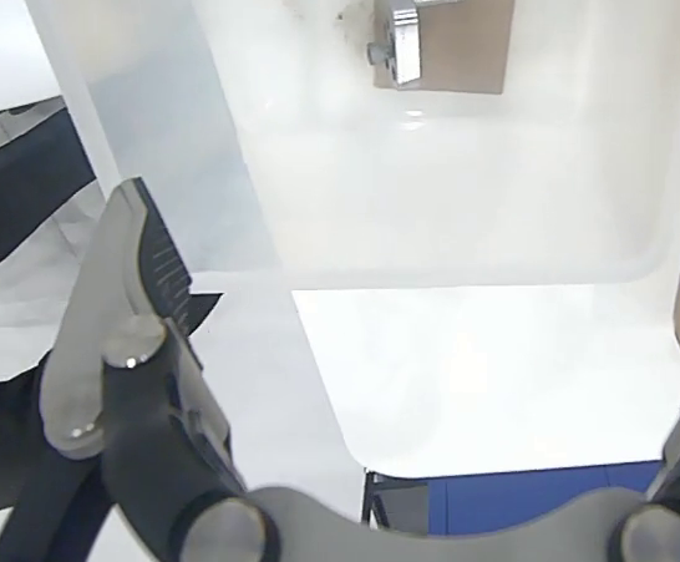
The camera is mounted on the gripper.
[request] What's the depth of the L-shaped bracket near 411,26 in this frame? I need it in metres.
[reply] Approximately 0.231 metres.
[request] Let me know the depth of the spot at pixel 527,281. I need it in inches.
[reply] Depth: 8.6 inches.
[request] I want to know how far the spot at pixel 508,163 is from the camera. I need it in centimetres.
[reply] The depth is 29.5 centimetres.
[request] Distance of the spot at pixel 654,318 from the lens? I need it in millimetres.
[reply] Close to 370 millimetres.
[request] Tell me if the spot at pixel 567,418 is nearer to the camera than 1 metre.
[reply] yep
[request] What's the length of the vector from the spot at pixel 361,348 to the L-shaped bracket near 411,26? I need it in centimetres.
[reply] 23.2 centimetres or so.
